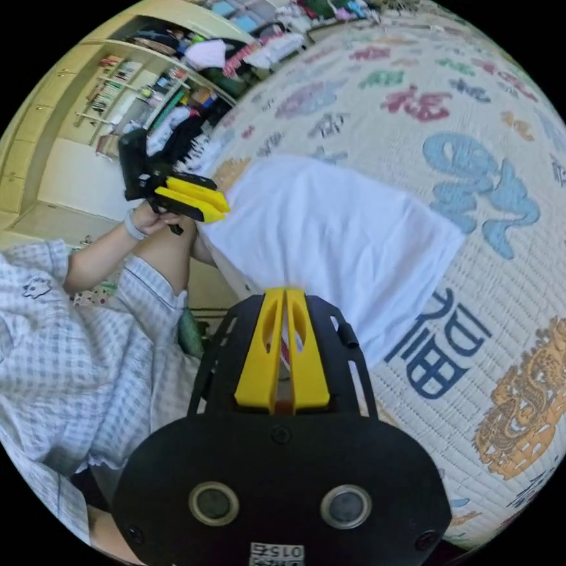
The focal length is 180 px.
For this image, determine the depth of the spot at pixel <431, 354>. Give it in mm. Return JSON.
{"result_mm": 122}
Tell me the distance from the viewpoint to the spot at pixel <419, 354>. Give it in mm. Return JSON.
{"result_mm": 129}
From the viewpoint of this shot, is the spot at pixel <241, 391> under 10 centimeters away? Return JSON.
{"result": true}
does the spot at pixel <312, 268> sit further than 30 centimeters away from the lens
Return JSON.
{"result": false}
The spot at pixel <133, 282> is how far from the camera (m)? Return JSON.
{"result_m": 0.393}
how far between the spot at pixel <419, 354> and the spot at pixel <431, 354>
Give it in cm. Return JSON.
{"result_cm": 1.1}
